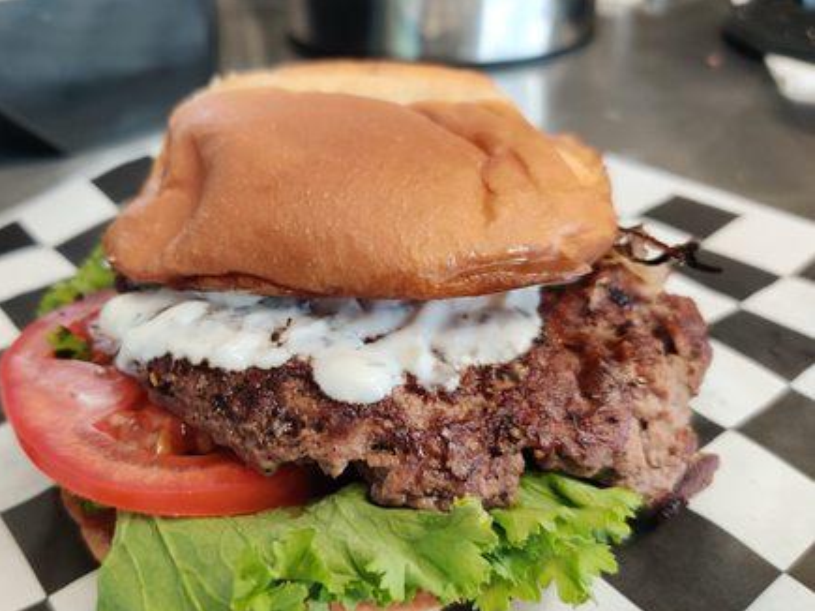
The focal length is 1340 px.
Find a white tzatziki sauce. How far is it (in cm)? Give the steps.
Position in the image: (323, 336)
Edge pixels: (94, 328), (533, 340)
Size in pixels = √((533 - 94)² + (340 - 328)²) = 439 px
Real size ≈ 9.3 cm
Depth = focal length · real size / size in pixels = 1340 · 9.3 / 439 = 28.4 cm
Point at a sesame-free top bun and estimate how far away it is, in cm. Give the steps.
Position in the image: (364, 190)
Edge pixels: (143, 190), (607, 190)
Size in pixels = 607 - 143 = 464 px
Real size ≈ 9.6 cm
Depth = focal length · real size / size in pixels = 1340 · 9.6 / 464 = 27.7 cm
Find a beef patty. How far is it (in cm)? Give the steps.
Position in the image: (495, 411)
Edge pixels: (163, 405), (697, 383)
Size in pixels = √((697 - 163)² + (405 - 383)²) = 534 px
Real size ≈ 11.1 cm
Depth = focal length · real size / size in pixels = 1340 · 11.1 / 534 = 27.9 cm
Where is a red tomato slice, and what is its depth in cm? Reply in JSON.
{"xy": [122, 435], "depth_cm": 29.7}
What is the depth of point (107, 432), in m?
0.298
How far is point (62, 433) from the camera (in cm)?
29.5
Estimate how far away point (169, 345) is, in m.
0.291
